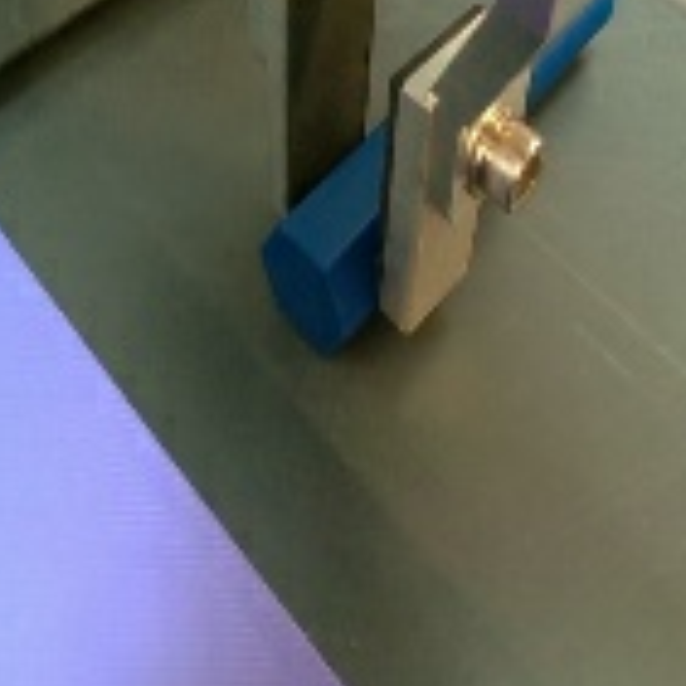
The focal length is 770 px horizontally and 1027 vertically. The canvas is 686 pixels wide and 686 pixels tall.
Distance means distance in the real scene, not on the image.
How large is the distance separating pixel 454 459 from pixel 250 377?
0.040 metres

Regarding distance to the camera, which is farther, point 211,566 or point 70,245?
point 70,245

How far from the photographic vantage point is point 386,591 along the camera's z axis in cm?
12.7

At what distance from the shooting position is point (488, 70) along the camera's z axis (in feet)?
0.374

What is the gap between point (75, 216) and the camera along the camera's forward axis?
0.163 meters

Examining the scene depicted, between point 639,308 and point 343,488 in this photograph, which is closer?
point 343,488

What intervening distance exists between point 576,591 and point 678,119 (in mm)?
99

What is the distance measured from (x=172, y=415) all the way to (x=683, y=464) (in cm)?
9.4

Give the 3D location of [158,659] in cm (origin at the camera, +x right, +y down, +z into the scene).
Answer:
(-1.6, 2.1, 6.6)

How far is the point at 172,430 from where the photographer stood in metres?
0.140

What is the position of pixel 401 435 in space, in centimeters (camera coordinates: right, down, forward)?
(1.1, 1.3, 14.1)

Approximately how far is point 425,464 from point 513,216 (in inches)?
2.04

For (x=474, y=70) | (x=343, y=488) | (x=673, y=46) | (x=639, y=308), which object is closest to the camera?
(x=474, y=70)

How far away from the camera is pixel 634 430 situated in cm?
14.3

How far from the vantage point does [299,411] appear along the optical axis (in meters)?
0.143

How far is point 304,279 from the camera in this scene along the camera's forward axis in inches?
5.83

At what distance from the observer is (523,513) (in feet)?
0.442

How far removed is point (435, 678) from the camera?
0.396 feet

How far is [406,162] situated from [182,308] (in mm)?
53

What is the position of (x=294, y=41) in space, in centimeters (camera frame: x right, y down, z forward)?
(-0.9, -4.0, 13.8)

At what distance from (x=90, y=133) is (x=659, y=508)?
5.29 inches

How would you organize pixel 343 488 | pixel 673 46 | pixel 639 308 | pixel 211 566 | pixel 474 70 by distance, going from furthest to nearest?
pixel 673 46 > pixel 639 308 > pixel 343 488 > pixel 474 70 > pixel 211 566

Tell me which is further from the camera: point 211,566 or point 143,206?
point 143,206
